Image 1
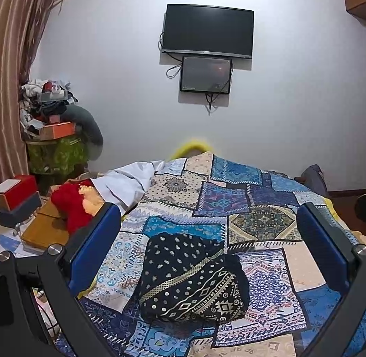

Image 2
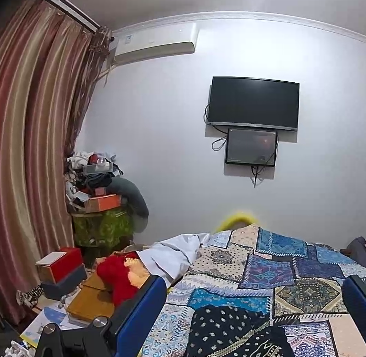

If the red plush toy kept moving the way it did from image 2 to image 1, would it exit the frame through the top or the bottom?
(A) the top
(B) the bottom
(A) the top
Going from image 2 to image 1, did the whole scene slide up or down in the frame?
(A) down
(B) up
(B) up
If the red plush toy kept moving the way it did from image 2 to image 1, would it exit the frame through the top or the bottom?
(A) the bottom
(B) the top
(B) the top
